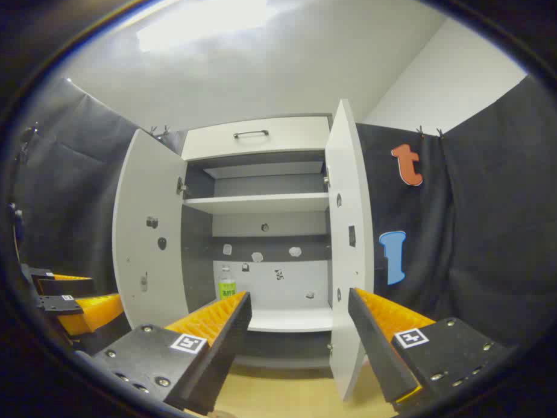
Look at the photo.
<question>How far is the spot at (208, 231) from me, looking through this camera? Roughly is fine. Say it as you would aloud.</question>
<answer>Seventy-eight centimetres</answer>
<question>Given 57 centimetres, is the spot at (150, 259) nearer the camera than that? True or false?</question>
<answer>True</answer>
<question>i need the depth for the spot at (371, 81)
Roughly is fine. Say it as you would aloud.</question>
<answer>One hundred forty-nine centimetres</answer>
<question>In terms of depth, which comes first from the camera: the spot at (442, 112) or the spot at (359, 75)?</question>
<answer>The spot at (442, 112)</answer>
